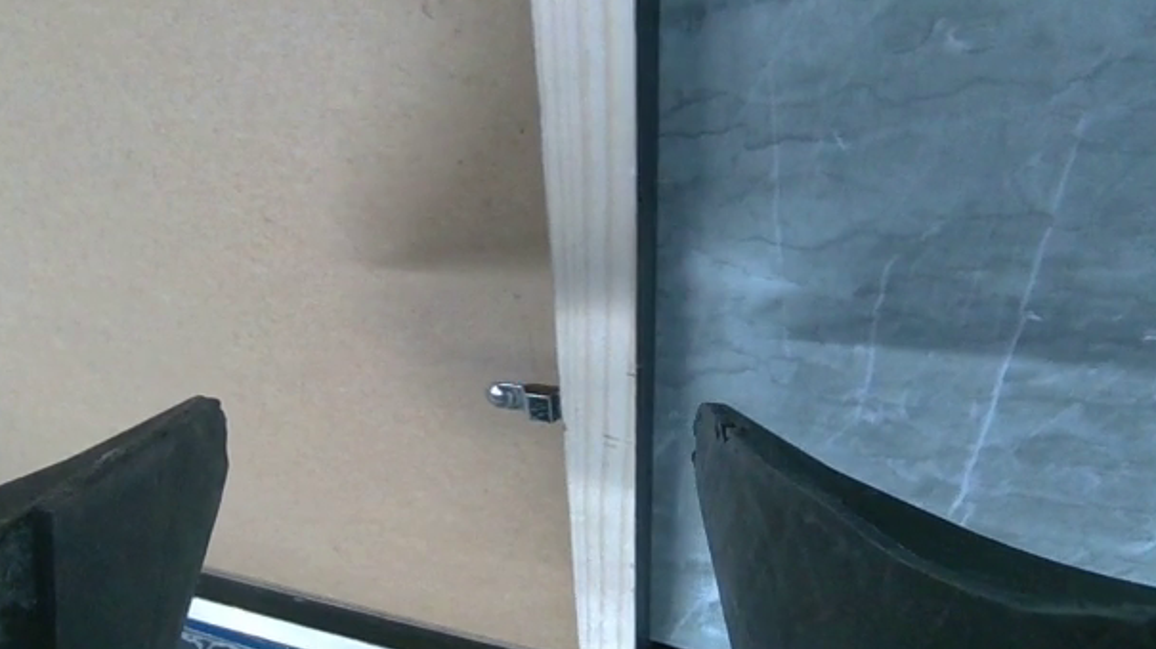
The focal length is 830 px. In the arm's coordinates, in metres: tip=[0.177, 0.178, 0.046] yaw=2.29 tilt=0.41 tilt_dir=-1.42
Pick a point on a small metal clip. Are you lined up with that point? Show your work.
Small metal clip: at (514, 396)
Going straight down, the gripper lands at: (513, 315)
Offset right in the image ≈ 0.001 m
Offset up in the image ≈ -0.023 m
Image right, in the arm's axes = (cos(yaw), sin(yaw)) = (cos(2.29), sin(2.29)) = (-0.659, 0.752)
Image up, in the arm's axes = (-sin(yaw), cos(yaw)) = (-0.752, -0.659)
Move = offset right × image right + offset up × image up = 0.001 × (-0.659, 0.752) + (-0.023) × (-0.752, -0.659) = (0.017, 0.016) m
Goal = tip + move = (0.177, 0.178) + (0.017, 0.016) = (0.194, 0.194) m
Distance to move = √(0.017² + 0.016²) = 0.023 m
Lined up (within 0.02 m)? 0.023 ≥ 0.02, so no
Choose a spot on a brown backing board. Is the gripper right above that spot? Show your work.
Brown backing board: at (104, 117)
Going straight down, the gripper lands at: (513, 315)
Offset right in the image ≈ -0.093 m
Offset up in the image ≈ 0.031 m
Image right, in the arm's axes = (cos(yaw), sin(yaw)) = (cos(2.29), sin(2.29)) = (-0.659, 0.752)
Image up, in the arm's axes = (-sin(yaw), cos(yaw)) = (-0.752, -0.659)
Move = offset right × image right + offset up × image up = -0.093 × (-0.659, 0.752) + 0.031 × (-0.752, -0.659) = (0.038, -0.090) m
Goal = tip + move = (0.177, 0.178) + (0.038, -0.090) = (0.215, 0.088) m
Distance to move = √(0.038² + (-0.090)²) = 0.098 m
Lined up (within 0.02 m)? 0.098 ≥ 0.02, so no
